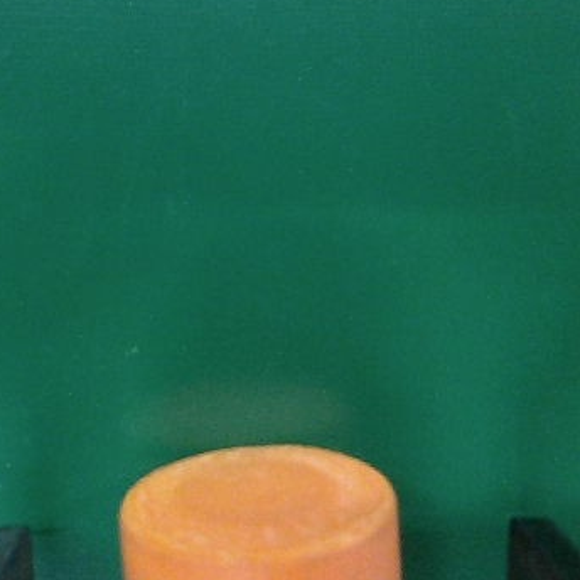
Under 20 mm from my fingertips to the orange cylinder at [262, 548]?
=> No
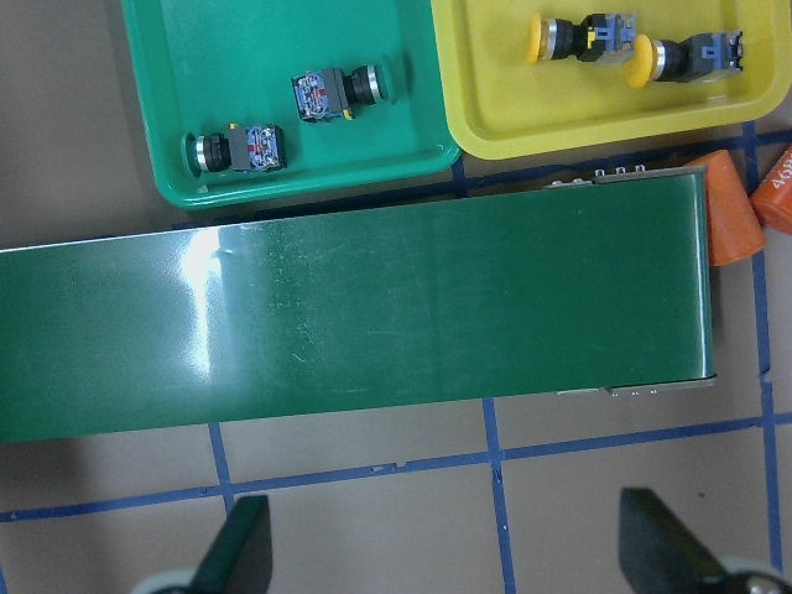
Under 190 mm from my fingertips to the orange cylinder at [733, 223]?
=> No
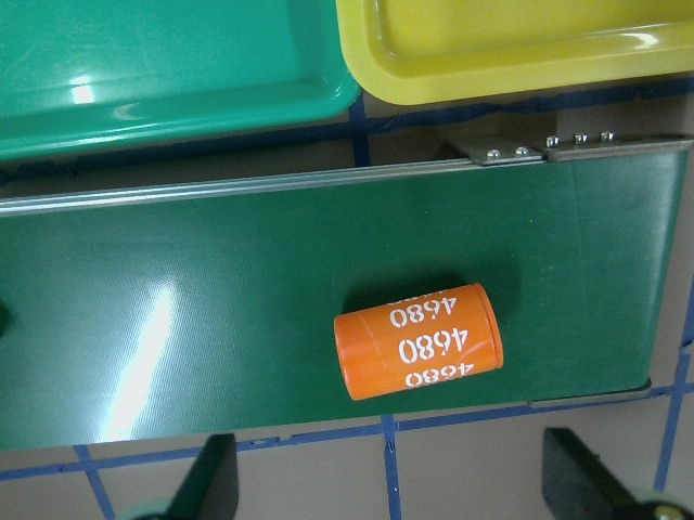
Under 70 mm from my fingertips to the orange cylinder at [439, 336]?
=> No
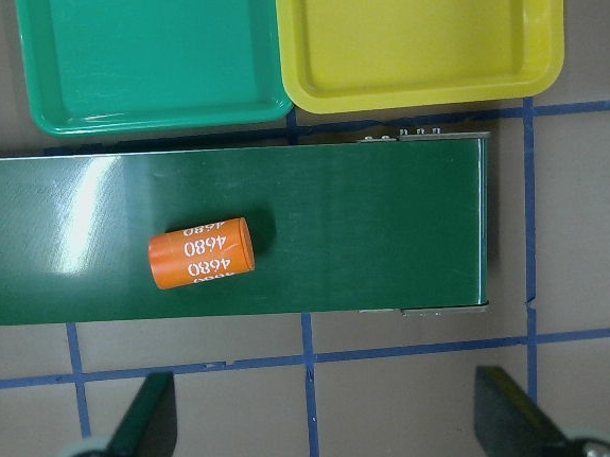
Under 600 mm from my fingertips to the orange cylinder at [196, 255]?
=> Yes
